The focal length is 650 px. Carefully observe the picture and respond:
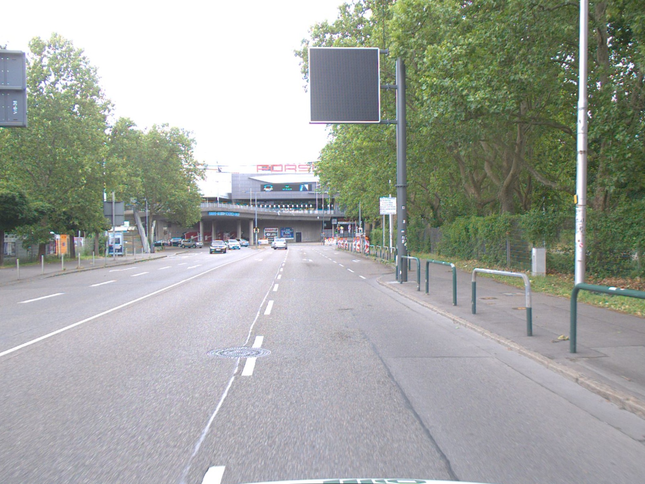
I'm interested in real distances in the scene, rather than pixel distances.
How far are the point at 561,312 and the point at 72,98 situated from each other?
3653 cm

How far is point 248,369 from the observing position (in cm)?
778

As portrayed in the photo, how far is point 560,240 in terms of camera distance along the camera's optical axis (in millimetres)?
22368

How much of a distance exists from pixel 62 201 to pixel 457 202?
2528 centimetres

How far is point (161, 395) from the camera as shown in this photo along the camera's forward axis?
6613 millimetres

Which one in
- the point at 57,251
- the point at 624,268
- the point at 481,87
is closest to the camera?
the point at 481,87

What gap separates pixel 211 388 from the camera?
6847 mm

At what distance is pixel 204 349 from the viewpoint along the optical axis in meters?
9.08

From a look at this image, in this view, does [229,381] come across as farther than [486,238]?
No

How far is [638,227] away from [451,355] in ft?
40.8

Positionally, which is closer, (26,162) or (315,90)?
(315,90)

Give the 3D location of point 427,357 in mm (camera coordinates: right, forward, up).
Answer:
(1404, 8656, -1463)

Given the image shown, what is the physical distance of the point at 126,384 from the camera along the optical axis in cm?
702

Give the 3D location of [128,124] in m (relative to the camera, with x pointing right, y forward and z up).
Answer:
(-22.63, 76.63, 13.15)

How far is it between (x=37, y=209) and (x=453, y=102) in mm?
28386

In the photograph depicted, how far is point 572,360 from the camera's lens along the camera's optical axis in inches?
310

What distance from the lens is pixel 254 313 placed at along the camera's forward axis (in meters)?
13.7

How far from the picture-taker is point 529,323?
11.0m

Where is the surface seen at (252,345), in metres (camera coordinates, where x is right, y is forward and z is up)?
(-1.01, 9.48, -1.43)

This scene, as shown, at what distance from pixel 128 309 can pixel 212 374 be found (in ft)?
25.8

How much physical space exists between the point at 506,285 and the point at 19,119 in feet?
54.8

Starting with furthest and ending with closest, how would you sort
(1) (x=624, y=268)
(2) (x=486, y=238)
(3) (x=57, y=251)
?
(3) (x=57, y=251) > (2) (x=486, y=238) > (1) (x=624, y=268)

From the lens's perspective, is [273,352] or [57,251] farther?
[57,251]
